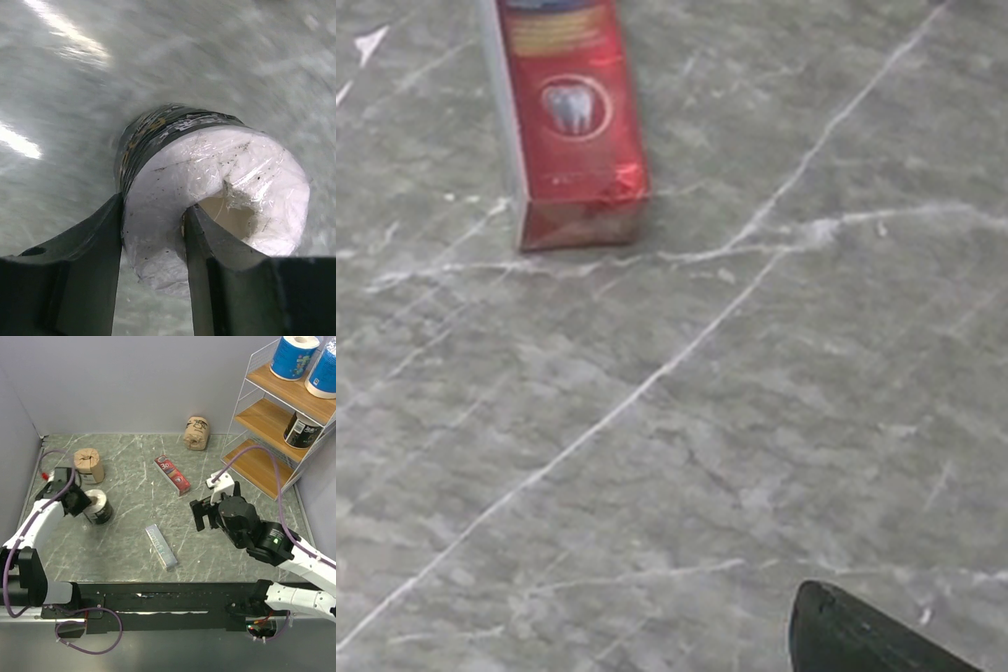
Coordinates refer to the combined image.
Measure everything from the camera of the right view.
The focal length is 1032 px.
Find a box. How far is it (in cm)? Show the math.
Pixel: (559, 56)
Edges: (495, 61), (621, 38)
Size in pixels = sqrt((621 - 495)^2 + (61 - 38)^2) = 128 px
Real size: about 5.8 cm
Distance from the camera = focal length * real size / size in pixels = 1032 * 5.8 / 128 = 46.8 cm
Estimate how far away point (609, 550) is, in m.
0.432
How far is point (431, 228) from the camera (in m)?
0.465
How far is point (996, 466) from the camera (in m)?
0.464
